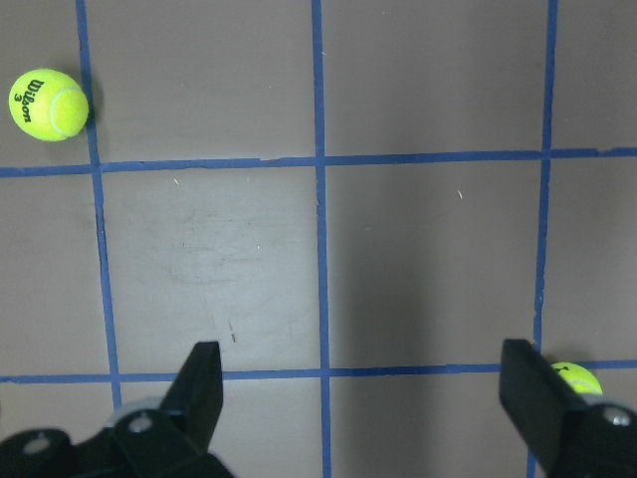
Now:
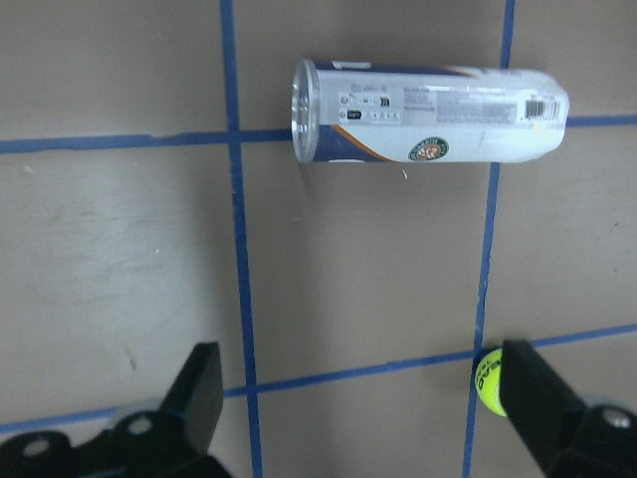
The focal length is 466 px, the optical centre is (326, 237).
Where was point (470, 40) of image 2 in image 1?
[516, 84]
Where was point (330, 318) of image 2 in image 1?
[394, 316]
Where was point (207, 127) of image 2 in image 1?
[301, 154]
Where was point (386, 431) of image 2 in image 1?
[445, 433]
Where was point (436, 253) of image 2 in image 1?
[491, 265]
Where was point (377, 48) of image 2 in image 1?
[435, 92]
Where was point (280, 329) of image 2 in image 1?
[350, 321]
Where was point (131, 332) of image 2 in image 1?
[234, 311]
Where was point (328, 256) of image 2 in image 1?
[393, 261]
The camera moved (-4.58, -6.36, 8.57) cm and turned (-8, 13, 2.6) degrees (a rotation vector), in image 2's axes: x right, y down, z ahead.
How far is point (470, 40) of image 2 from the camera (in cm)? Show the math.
In image 1: (516, 84)
Lens distortion: small
Without the rotation = (516, 84) rotated by (8, -13, -2.6) degrees = (400, 14)
Parallax in x = 400 − 470 = -70 px
Pixels from centre = 400 − 326 = 74 px
Depth = (focal length × move right − pixels from centre × move ahead) / parallax = (466 × (-4.58) − 74 × 8.57) / (-70) = (-2134.28 − 634.18) / (-70) = -2768.46 / (-70) = 39.5 cm
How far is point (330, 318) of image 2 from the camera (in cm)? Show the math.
In image 1: (394, 316)
Lens distortion: small
Without the rotation = (394, 316) rotated by (8, -13, -2.6) degrees = (289, 249)
Parallax in y = 249 − 318 = -69 px
Pixels from centre = 249 − 237 = 12 px
Depth = (focal length × move down − pixels from centre × move ahead) / parallax = (466 × (-6.36) − 12 × 8.57) / (-69) = (-2963.76 − 102.84) / (-69) = -3066.6 / (-69) = 44.4 cm
